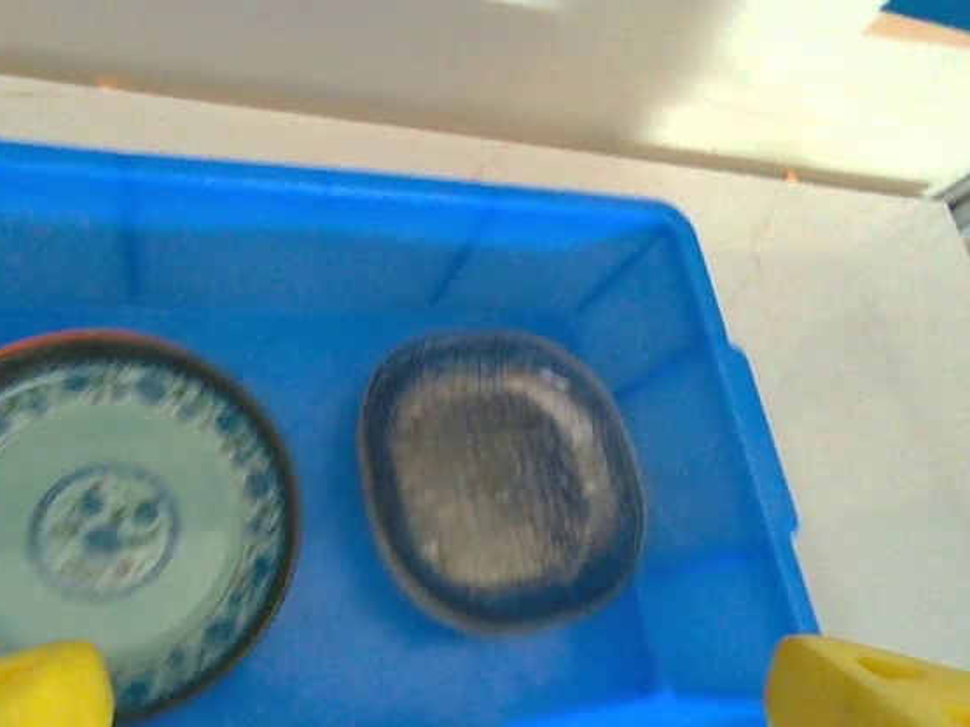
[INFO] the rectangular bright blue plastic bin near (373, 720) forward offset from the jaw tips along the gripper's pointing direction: 14.0 centimetres.
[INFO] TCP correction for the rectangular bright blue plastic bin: Left: 2.5 centimetres, down: 17.3 centimetres.
